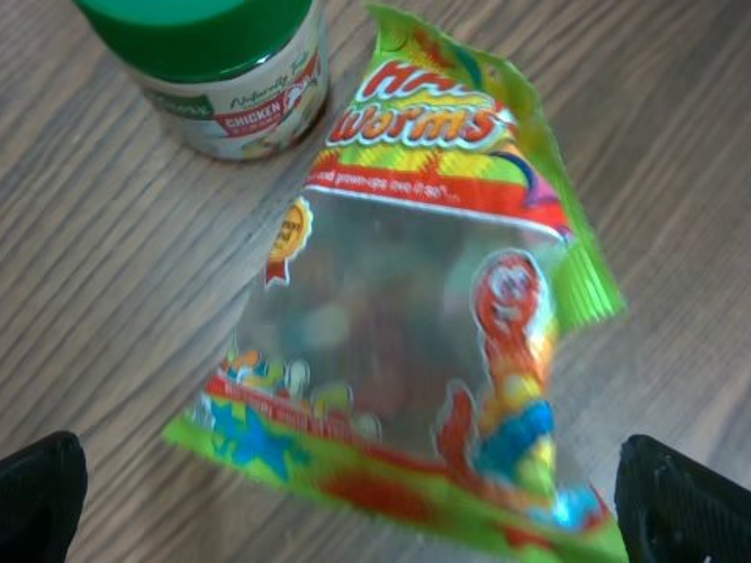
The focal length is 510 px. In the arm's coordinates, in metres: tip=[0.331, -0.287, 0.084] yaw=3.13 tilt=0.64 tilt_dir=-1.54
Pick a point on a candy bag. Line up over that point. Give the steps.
Candy bag: at (373, 404)
Where the gripper would land: (347, 435)
Offset right in the image ~ 0.007 m
Offset up in the image ~ 0.008 m
Image right, in the arm's axes = (cos(yaw), sin(yaw)) = (cos(3.13), sin(3.13)) = (-1.000, 0.012)
Image up, in the arm's axes = (-sin(yaw), cos(yaw)) = (-0.012, -1.000)
Move = offset right * image right + offset up * image up = 0.007 * (-1.000, 0.012) + 0.008 * (-0.012, -1.000) = (-0.007, -0.008) m
Target = tip + move = (0.331, -0.287) + (-0.007, -0.008) = (0.324, -0.295) m
Distance to move = sqrt((-0.007)**2 + (-0.008)**2) = 0.011 m
Lined up before the move (within 0.02 m)? 0.011 < 0.02, so yes
